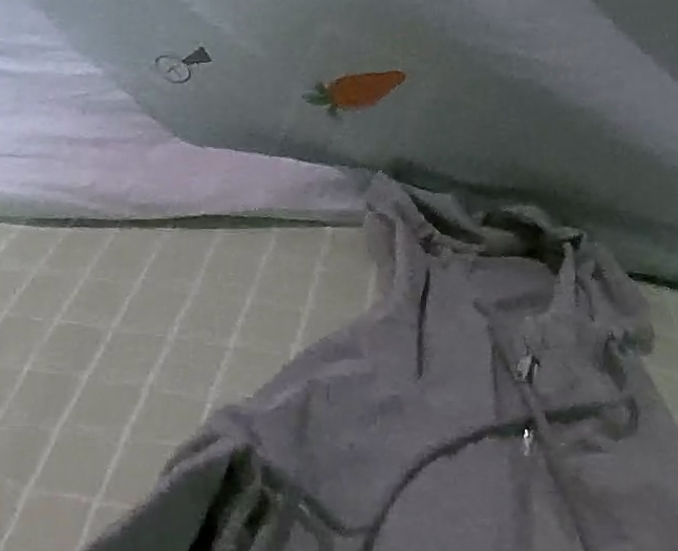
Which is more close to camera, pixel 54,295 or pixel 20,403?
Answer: pixel 20,403
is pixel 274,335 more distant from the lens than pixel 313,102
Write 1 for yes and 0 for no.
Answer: 0
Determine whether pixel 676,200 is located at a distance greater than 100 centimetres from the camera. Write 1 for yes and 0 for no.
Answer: 0
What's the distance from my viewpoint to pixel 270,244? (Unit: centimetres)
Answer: around 55.9 centimetres
